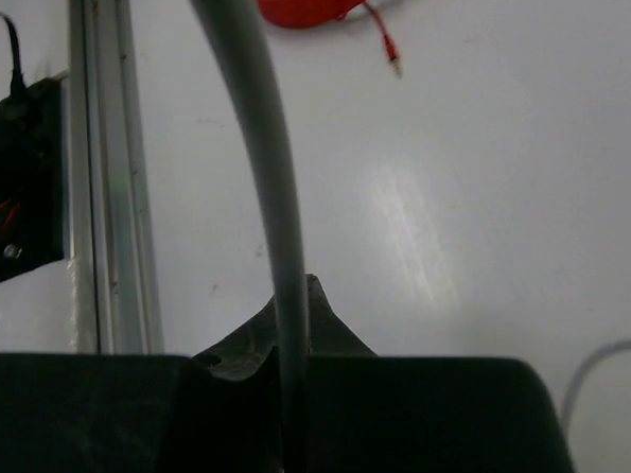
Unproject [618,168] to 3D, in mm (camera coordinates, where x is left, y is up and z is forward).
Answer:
(-178, 40, 239)

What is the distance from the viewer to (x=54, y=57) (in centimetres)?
42.1

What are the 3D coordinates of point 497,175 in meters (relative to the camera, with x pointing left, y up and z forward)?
(-0.114, 0.038, 0.259)

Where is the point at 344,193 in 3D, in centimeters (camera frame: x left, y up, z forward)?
(-2.0, 3.0, 28.6)

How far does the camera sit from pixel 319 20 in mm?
328

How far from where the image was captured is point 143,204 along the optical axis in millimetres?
339

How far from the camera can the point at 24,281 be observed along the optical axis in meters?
0.33

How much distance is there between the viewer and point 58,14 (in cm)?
44.6

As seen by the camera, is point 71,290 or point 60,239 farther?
point 60,239

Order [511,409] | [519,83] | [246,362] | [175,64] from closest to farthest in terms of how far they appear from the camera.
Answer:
[511,409] → [246,362] → [519,83] → [175,64]

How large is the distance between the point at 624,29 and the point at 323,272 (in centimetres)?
25.2

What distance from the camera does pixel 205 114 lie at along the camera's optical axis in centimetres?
34.8

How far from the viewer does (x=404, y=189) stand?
0.27 meters

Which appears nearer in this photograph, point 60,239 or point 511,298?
point 511,298

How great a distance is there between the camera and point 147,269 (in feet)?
1.04

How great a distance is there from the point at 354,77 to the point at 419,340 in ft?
0.65

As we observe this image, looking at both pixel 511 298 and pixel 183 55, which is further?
pixel 183 55

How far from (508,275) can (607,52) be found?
0.535 feet

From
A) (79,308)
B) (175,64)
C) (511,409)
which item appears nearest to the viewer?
(511,409)

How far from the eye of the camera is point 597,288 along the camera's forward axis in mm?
222

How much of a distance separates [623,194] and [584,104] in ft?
0.21

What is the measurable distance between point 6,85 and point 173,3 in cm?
19.9

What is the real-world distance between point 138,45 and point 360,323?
346mm
